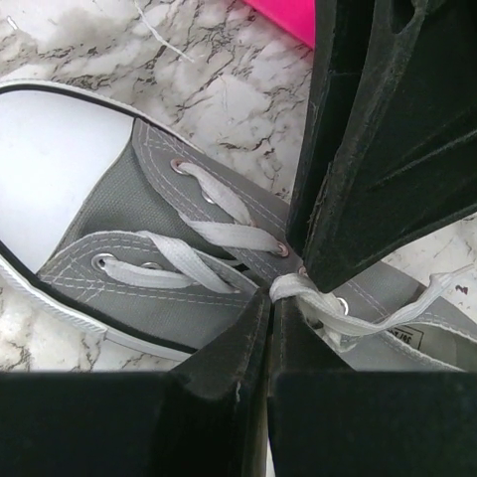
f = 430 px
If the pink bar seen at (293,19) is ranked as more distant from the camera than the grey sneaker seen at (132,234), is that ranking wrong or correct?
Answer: correct
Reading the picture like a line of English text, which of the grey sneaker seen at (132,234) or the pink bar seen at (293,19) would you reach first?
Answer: the grey sneaker
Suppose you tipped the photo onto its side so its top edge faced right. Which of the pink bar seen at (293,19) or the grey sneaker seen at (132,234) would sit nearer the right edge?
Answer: the pink bar
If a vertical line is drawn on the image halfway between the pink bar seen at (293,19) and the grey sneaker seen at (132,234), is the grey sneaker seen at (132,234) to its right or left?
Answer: left
